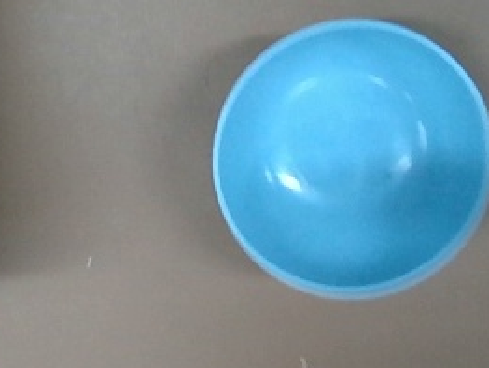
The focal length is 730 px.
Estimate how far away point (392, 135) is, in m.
0.38
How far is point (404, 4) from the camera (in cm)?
38.3
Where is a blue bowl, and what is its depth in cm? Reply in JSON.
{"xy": [355, 133], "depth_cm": 38.0}
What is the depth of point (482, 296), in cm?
41.8
